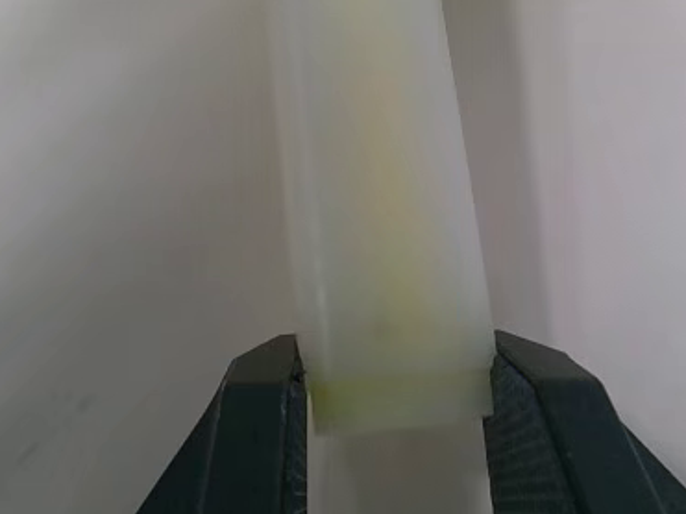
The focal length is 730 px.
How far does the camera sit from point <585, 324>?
Around 4.8 inches.
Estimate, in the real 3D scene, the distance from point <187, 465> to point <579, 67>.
Around 4.5 inches.
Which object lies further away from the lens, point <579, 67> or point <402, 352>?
Point <579, 67>.
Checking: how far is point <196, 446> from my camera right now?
Around 2.8 inches.
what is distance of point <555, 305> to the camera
Around 4.8 inches.
